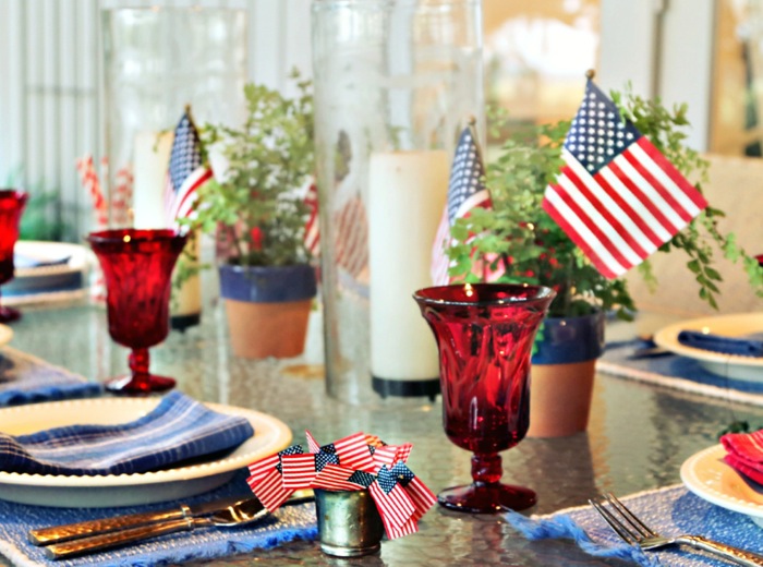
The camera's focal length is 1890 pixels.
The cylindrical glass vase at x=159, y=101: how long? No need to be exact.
Approx. 36 cm

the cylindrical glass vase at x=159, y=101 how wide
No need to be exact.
Approx. 16 cm

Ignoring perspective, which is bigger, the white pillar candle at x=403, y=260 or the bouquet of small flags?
The white pillar candle

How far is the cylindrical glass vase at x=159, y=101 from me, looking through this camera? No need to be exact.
Approx. 214 cm

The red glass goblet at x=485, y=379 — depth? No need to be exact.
Approx. 138 cm

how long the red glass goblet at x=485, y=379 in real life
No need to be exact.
Approx. 17 cm

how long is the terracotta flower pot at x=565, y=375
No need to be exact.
Approx. 10 cm

